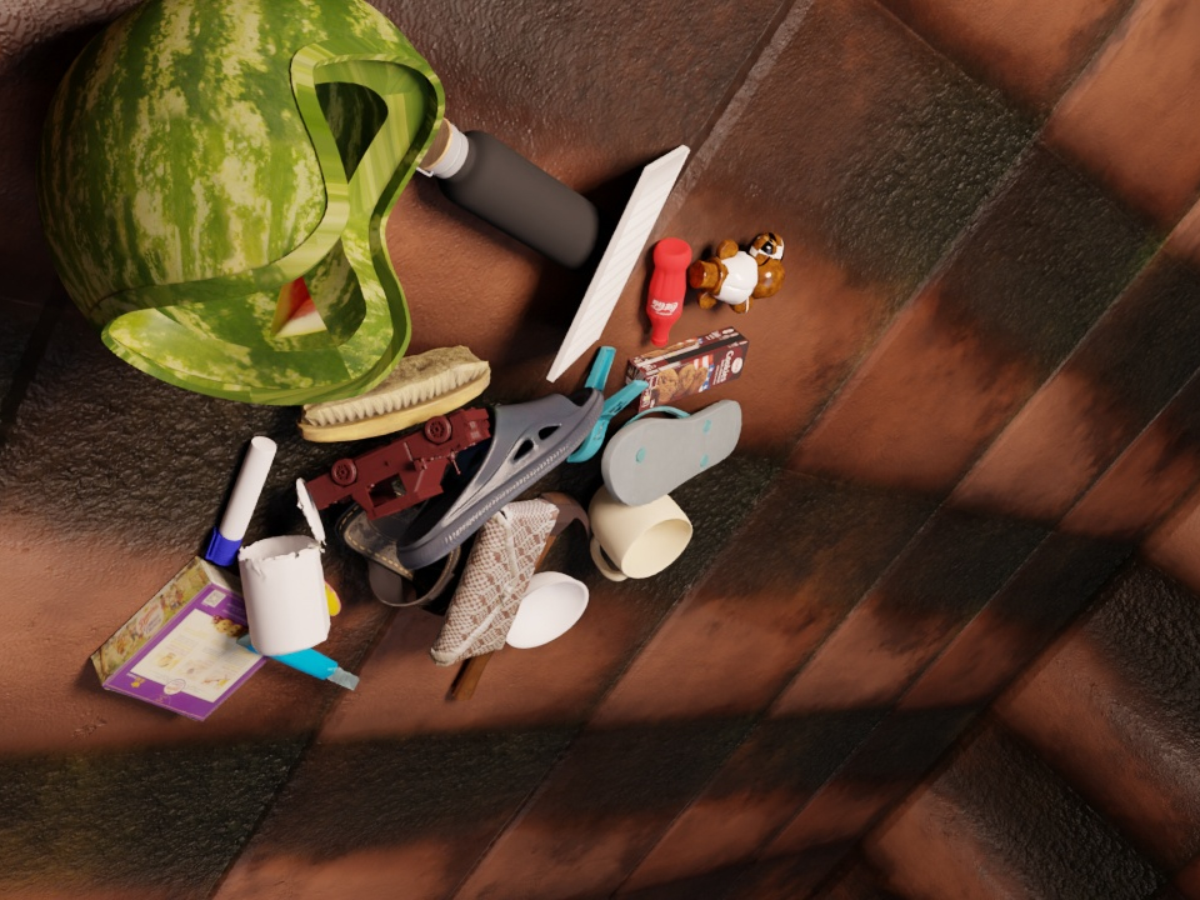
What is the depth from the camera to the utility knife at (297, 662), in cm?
117.8
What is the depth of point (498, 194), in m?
0.914
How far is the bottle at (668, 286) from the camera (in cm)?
115.4
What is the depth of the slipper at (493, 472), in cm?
112.0
